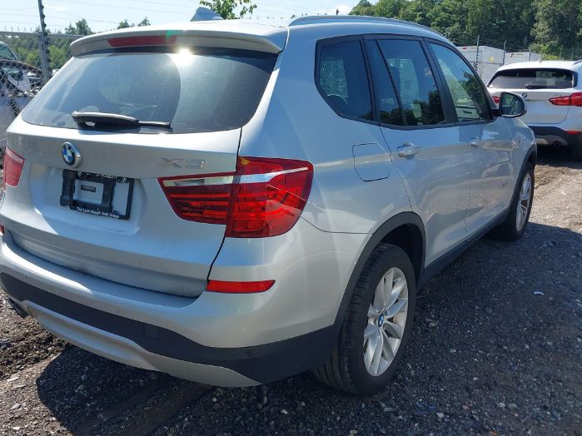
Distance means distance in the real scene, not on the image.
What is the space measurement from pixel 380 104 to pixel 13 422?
250 cm

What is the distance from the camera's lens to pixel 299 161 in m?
2.24

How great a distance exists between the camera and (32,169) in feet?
8.72

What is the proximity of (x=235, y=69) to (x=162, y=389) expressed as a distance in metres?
1.77

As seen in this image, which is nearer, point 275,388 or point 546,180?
point 275,388

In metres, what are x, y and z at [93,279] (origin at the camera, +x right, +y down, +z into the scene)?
(-0.87, 0.27, 2.39)

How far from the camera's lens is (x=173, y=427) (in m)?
2.69

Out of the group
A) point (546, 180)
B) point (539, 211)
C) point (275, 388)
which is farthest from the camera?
point (546, 180)

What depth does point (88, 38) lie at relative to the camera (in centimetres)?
288

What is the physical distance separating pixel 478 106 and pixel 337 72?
1.99 meters

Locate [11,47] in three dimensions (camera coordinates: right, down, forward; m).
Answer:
(-4.28, -2.62, 8.27)

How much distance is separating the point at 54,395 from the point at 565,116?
9.44 meters

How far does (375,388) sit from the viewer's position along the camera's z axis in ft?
9.52

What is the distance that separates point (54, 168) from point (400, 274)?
6.15 ft

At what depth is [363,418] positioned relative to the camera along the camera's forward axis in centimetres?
281

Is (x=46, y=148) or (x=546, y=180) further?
(x=546, y=180)

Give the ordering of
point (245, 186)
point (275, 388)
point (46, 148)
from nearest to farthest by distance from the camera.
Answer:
point (245, 186), point (46, 148), point (275, 388)

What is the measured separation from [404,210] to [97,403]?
1928mm

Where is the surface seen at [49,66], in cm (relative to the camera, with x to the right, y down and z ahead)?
(-345, -216, 774)

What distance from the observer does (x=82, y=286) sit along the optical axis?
2355 mm

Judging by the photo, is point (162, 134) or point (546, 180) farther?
point (546, 180)

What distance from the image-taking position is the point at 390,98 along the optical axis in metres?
3.06

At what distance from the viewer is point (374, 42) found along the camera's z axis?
3.13 metres
